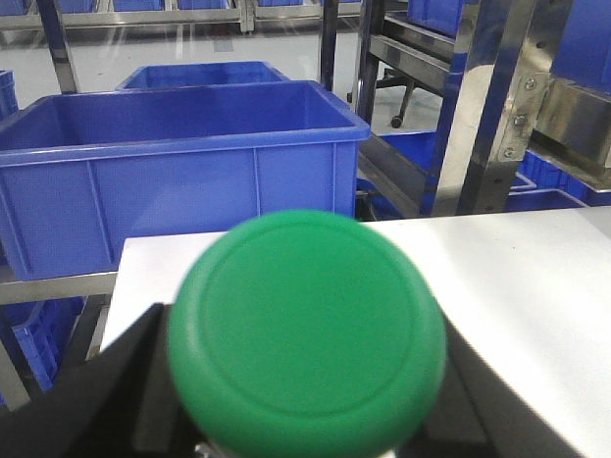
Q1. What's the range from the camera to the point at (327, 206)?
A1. Looks like 64.1 cm.

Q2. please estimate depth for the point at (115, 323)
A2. It's 48.2 cm away.

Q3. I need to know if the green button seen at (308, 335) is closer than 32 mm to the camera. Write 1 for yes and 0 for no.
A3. 0

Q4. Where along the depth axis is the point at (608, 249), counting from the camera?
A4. Its depth is about 59.7 cm.

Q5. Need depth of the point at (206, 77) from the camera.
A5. 123.6 cm.

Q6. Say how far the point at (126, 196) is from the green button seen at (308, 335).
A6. I'd say 53.9 cm.

